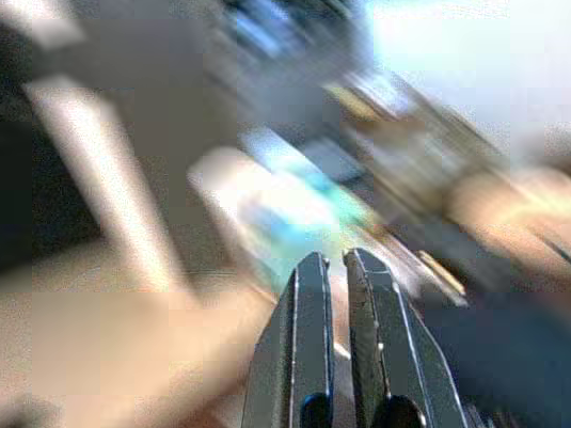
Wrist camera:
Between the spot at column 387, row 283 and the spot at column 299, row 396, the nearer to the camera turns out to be the spot at column 299, row 396.
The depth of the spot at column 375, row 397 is 0.069m.
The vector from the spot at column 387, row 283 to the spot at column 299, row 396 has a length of 0.032m.
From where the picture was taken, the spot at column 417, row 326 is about 0.079m away.
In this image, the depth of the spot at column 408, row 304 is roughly 0.084m.
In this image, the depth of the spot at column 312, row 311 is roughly 0.080m.
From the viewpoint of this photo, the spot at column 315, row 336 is 0.075m away.
